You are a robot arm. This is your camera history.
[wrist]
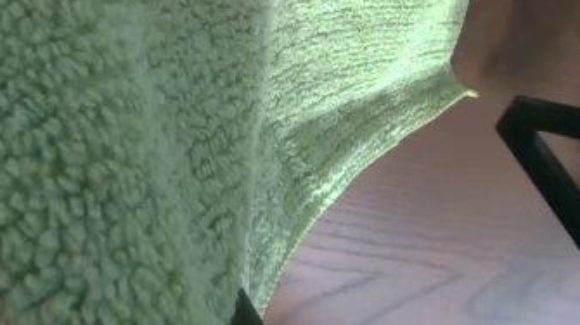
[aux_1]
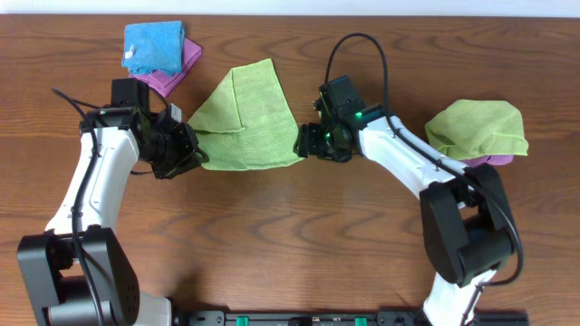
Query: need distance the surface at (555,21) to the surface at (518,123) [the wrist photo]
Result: Approximately 6.0 inches
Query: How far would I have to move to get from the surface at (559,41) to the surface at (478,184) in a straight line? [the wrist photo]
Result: Approximately 4.2 inches
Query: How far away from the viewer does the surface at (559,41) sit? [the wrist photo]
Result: Approximately 15.2 inches
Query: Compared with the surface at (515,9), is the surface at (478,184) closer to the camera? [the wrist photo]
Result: No
